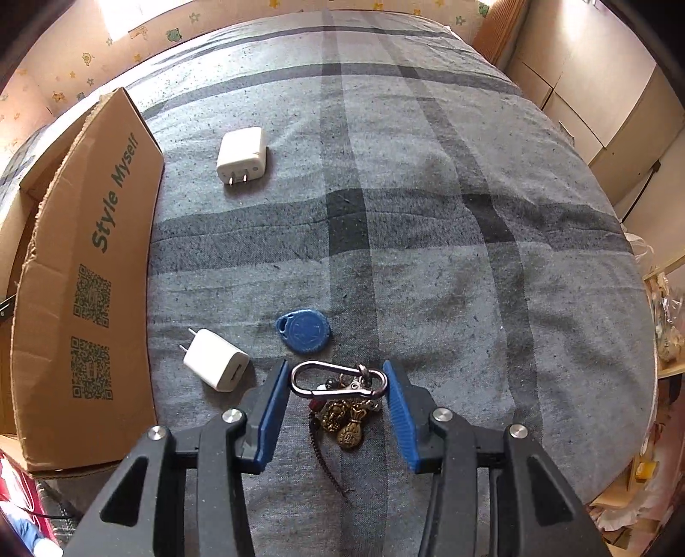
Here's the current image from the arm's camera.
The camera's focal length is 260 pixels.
how wide is the blue key fob, more than 2 cm?
yes
For the blue key fob and the small white plug adapter at (215, 360), which is farther from the camera? Tell me briefly.
The blue key fob is the farther one.
Looking at this photo, what's the depth of the grey plaid bedspread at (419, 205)? Tell me briefly.
The camera is 18.4 cm from the grey plaid bedspread.
